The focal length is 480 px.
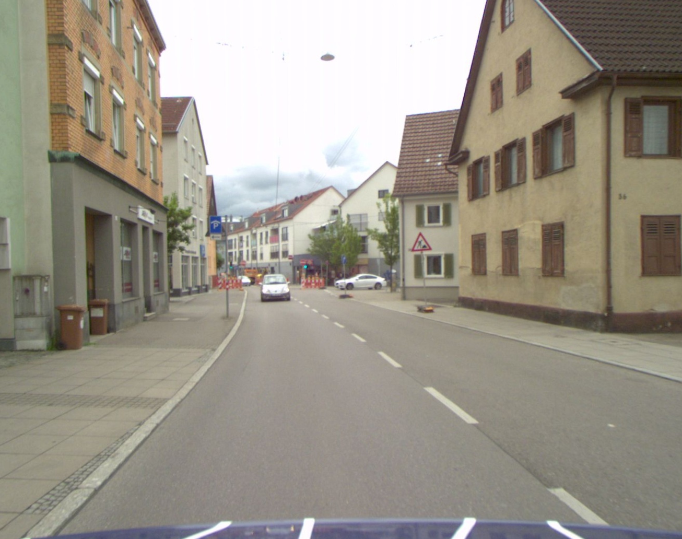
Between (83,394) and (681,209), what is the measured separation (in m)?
12.9

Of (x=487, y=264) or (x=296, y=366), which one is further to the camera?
(x=487, y=264)

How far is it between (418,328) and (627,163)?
21.3ft

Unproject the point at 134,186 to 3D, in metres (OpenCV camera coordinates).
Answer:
(-6.74, -2.67, 15.00)

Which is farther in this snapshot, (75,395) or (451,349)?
(451,349)

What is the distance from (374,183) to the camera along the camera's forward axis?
6037 centimetres

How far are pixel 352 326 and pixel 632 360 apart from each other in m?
7.62

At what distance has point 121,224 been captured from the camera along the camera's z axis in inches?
541

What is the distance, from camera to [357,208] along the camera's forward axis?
201 ft

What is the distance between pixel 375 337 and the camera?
11983mm

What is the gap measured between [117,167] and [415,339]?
9.60m

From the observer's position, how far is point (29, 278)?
31.7ft

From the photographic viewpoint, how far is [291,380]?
7547mm

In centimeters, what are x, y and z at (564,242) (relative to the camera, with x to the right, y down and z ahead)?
(563, -68, 1261)

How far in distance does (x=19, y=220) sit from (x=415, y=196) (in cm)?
1794

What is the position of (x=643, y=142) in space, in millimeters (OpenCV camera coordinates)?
(6770, -2849, 11331)

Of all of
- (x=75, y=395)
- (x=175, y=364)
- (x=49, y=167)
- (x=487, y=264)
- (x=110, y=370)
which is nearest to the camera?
(x=75, y=395)

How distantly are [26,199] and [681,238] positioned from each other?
47.8 feet

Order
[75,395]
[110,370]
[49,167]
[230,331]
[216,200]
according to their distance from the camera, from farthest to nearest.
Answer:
1. [216,200]
2. [230,331]
3. [49,167]
4. [110,370]
5. [75,395]

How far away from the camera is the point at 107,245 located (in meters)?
12.3

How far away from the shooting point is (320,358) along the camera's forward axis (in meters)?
9.36

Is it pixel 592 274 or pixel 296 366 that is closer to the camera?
pixel 296 366

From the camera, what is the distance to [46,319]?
992cm
